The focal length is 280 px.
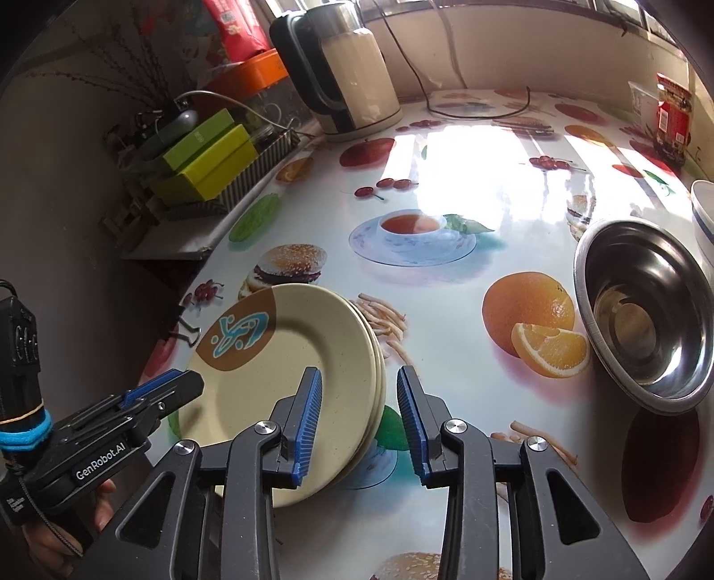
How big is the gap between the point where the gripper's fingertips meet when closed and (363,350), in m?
0.017

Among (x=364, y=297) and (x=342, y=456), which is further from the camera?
(x=364, y=297)

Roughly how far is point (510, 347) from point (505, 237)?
0.294ft

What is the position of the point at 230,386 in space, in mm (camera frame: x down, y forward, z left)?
(58, 170, 88)

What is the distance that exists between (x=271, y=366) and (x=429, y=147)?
302 millimetres

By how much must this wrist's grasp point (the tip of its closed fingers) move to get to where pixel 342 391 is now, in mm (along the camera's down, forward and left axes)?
(9, 7, 8)

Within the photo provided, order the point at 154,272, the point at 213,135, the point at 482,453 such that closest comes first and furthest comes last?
the point at 482,453, the point at 213,135, the point at 154,272

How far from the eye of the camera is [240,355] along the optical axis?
181 mm

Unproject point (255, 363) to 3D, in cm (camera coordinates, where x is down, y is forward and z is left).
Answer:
(4.1, 17.4, 6.8)

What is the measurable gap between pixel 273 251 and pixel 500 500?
0.286 m

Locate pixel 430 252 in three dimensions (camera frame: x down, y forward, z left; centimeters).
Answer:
(-3.9, 20.2, -5.6)

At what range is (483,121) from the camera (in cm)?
29.8

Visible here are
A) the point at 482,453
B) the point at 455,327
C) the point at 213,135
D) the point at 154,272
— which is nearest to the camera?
the point at 482,453

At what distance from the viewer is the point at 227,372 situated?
0.577 feet

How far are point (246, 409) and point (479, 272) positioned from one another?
18.1 centimetres

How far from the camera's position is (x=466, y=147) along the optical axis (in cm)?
26.7

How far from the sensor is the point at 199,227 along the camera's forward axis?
1.383ft

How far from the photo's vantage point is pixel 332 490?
0.435ft

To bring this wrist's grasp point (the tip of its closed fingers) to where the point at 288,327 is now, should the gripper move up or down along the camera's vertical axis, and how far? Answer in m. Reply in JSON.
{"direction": "up", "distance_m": 0.020}

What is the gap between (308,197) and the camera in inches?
12.38

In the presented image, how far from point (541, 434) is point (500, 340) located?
0.203 ft

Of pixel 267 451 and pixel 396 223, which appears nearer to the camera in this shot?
pixel 267 451

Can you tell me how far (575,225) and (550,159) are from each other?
11.4cm

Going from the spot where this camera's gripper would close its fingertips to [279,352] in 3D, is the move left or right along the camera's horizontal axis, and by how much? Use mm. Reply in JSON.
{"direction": "left", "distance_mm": 51}

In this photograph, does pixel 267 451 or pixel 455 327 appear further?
pixel 455 327

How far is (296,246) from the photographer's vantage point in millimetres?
266

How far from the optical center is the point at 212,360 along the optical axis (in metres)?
0.182
